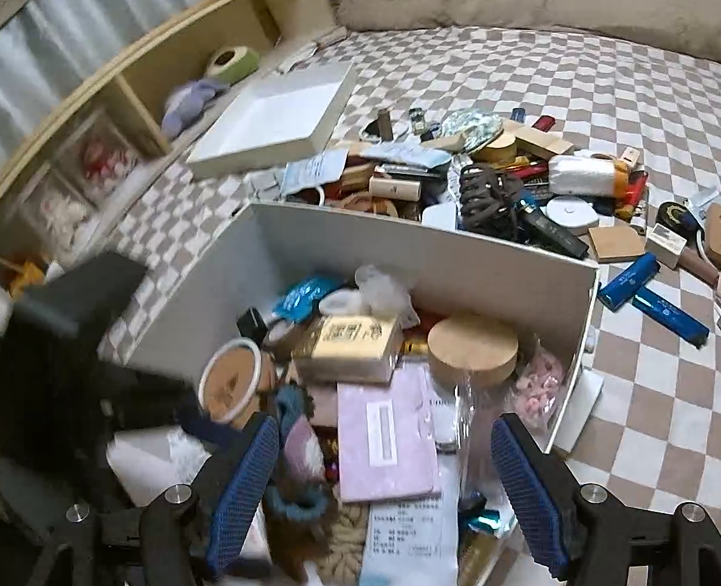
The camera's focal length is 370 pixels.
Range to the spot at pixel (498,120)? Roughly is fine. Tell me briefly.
43 cm or so.
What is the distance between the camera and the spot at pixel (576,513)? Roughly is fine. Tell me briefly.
Close to 6 cm.
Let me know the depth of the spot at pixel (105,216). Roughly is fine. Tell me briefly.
72 cm.
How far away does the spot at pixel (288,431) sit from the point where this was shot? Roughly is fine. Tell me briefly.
Depth: 25 cm.
